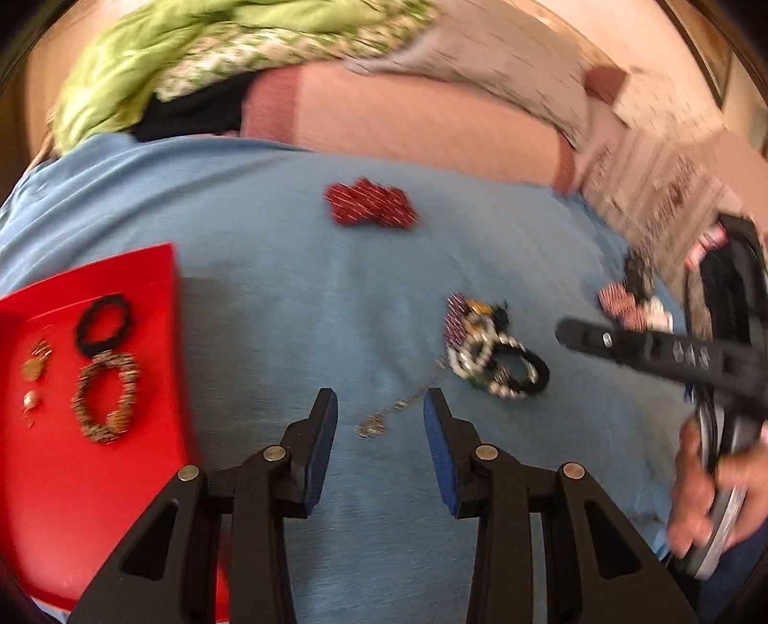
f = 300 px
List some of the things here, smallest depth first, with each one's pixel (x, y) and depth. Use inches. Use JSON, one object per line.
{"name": "silver chain bracelet", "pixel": [373, 426], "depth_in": 6.6}
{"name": "black hair tie", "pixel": [537, 378], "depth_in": 8.1}
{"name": "red scrunchie", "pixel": [366, 200], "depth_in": 11.2}
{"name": "pink striped scrunchie", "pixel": [614, 300], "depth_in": 12.2}
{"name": "black cloth", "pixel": [216, 108], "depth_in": 15.3}
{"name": "pink pillow", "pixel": [328, 107], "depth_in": 16.5}

